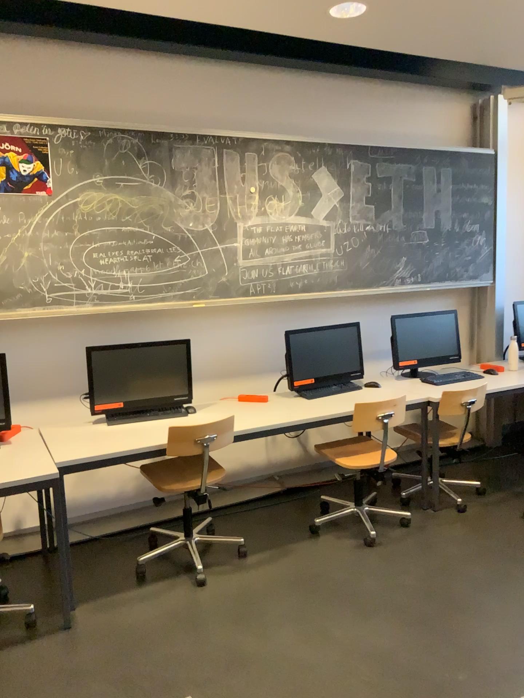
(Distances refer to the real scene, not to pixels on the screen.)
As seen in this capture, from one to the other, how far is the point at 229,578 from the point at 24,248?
202 centimetres

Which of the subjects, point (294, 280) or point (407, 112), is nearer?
point (294, 280)

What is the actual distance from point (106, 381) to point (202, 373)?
2.69 ft

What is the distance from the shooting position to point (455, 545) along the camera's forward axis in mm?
3164

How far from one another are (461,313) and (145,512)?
9.32 feet

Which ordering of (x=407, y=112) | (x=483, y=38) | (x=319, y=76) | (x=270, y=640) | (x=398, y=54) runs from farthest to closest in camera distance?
(x=407, y=112)
(x=319, y=76)
(x=398, y=54)
(x=483, y=38)
(x=270, y=640)

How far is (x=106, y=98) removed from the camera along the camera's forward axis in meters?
3.43

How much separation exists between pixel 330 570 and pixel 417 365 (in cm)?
181

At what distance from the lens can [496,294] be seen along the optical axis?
471 centimetres

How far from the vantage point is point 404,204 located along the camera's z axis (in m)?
4.20

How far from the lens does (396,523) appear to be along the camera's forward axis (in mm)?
3451

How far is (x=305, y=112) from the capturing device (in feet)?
13.3

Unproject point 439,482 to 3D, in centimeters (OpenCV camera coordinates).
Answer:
(119, 94, 388)

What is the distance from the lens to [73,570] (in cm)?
302

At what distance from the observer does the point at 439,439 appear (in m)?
3.75

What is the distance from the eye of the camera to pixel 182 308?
12.2ft

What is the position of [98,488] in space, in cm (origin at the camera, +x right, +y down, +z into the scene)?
(-105, 94, 374)

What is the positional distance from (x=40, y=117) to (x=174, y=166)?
0.77 m

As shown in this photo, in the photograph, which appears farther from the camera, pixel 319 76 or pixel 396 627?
pixel 319 76

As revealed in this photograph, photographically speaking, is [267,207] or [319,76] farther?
[319,76]

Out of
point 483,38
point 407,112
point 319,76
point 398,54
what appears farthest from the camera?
point 407,112

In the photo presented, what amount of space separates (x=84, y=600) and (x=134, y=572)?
0.97ft

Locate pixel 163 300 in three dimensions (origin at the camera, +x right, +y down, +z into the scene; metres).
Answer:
(-0.58, -0.25, 3.45)
